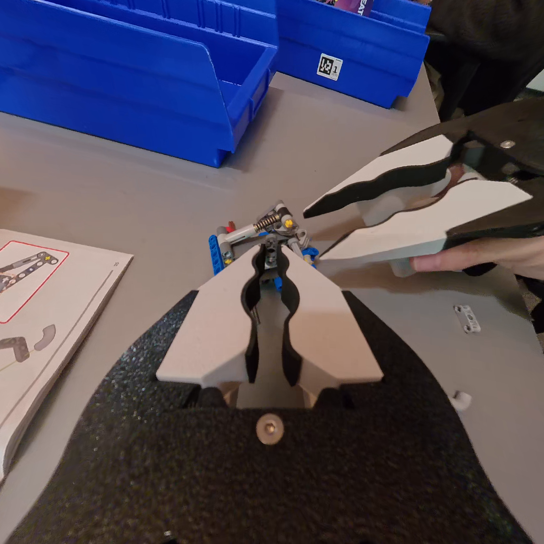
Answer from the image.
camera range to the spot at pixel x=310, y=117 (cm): 32.4
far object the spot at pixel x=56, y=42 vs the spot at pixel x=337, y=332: spot at pixel x=56, y=42
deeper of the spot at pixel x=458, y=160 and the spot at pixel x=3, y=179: spot at pixel x=3, y=179
